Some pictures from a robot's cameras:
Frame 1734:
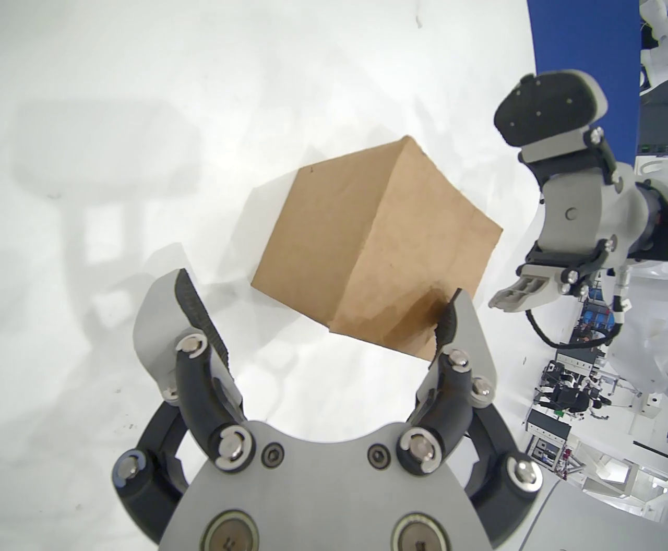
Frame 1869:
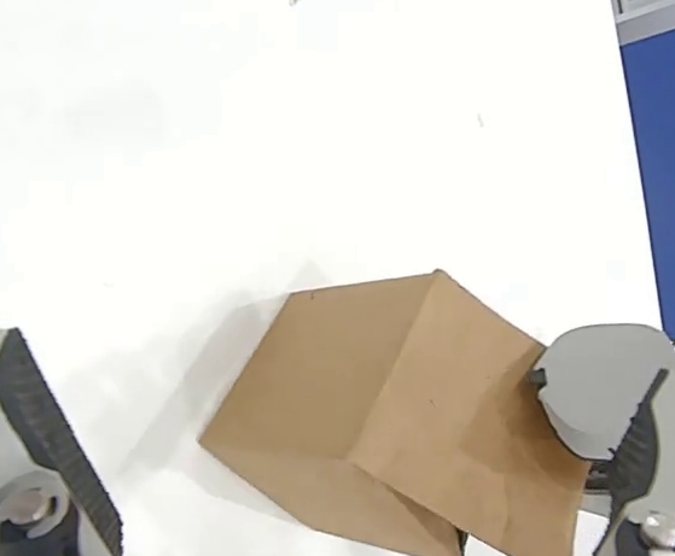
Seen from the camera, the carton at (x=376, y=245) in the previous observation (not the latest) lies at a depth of 9.4 cm.
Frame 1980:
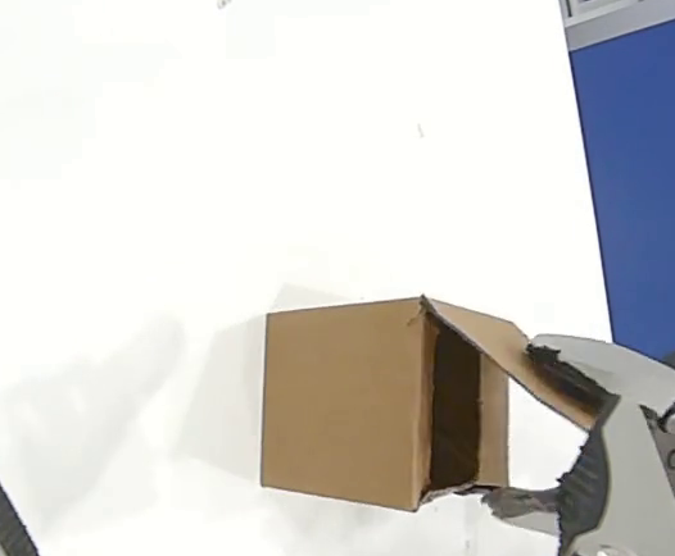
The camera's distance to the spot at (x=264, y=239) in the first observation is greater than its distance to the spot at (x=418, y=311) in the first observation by 3.7 cm.
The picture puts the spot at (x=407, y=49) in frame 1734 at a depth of 18.7 cm.
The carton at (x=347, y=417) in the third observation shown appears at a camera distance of 24.3 cm.
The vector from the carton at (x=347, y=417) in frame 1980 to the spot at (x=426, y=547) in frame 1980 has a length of 17.8 cm.
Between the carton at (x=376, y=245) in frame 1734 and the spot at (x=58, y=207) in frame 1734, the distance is 12.9 cm.
